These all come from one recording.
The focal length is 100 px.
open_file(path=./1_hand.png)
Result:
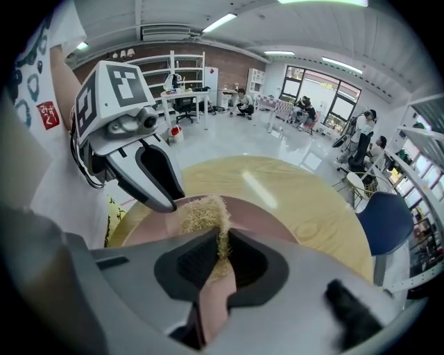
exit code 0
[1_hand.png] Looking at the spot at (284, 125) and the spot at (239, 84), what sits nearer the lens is the spot at (284, 125).
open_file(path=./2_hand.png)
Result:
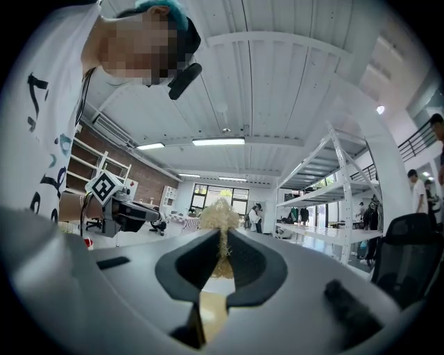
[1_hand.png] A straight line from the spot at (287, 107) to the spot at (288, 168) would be 288 cm long.
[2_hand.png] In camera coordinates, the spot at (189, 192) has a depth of 511 cm.
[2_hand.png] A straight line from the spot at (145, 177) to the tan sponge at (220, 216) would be 565 cm long.
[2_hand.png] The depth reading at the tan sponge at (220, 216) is 12 cm.
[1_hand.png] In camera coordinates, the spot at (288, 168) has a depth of 26 cm.
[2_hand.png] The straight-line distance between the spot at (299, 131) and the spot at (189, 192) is 500 cm.
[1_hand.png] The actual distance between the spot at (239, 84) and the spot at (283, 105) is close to 331 cm.
